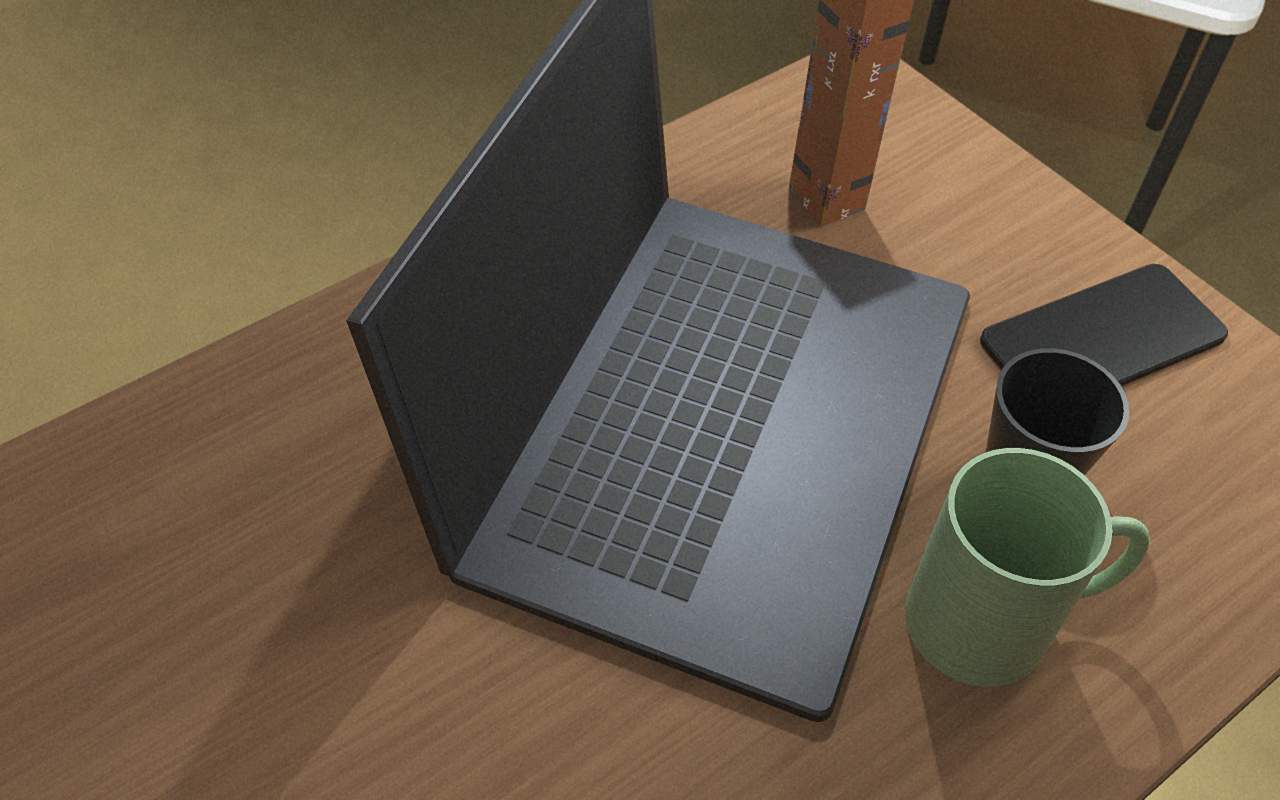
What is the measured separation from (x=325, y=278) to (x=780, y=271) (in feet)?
3.52

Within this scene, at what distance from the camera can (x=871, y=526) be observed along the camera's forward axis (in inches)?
29.03

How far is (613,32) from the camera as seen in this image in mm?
737

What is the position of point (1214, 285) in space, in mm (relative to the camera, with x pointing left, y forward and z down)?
(-827, 1825, -165)

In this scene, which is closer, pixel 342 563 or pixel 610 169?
pixel 342 563

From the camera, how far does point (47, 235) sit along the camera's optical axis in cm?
182.0

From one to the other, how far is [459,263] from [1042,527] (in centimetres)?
34.1

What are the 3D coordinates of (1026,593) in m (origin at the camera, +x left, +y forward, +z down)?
(-0.186, 0.610, 0.093)

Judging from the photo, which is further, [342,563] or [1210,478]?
[1210,478]

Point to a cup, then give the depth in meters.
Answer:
(1058, 407), 0.762 meters

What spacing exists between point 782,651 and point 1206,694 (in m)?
0.23

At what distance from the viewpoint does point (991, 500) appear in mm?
685

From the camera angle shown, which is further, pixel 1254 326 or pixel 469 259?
pixel 1254 326

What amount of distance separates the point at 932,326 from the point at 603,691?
332 mm

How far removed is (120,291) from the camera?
175.8 cm

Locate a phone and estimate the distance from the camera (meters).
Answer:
(1115, 325), 0.844 meters

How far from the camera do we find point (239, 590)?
0.71 meters

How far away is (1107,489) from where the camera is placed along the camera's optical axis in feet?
2.54

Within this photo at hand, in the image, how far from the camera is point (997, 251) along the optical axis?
0.90 metres
